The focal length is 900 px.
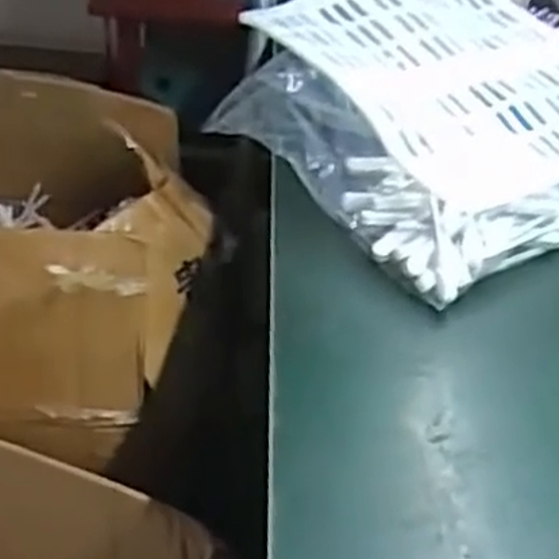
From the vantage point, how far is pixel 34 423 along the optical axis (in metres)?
0.829

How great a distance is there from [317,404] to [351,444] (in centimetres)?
4.2

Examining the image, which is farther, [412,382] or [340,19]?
[340,19]

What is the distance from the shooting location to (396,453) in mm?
530

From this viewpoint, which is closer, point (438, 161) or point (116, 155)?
point (438, 161)

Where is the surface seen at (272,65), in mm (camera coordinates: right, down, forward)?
(-5, -185, 814)

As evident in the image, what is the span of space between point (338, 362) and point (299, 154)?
0.217 meters

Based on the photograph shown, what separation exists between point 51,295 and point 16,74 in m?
0.331

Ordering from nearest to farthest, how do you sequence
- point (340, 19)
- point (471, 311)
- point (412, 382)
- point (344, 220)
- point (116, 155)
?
1. point (412, 382)
2. point (471, 311)
3. point (344, 220)
4. point (340, 19)
5. point (116, 155)

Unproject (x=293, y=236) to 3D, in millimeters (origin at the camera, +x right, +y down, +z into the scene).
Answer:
(12, -32, 706)

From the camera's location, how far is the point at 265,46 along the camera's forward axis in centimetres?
86.1

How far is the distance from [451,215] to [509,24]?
0.313 m

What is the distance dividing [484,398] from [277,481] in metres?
0.148

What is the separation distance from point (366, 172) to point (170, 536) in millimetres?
337

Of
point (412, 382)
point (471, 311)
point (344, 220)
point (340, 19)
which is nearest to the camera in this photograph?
point (412, 382)

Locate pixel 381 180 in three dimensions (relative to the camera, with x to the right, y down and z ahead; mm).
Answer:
(85, -81, 752)

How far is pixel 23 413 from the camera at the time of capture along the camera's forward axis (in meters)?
0.822

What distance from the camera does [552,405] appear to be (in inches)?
22.39

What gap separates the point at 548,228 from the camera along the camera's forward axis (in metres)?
0.716

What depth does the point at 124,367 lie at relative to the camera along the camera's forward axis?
804mm

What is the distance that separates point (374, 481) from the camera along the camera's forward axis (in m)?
0.512

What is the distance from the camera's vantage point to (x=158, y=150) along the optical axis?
3.430ft

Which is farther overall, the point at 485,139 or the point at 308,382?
the point at 485,139
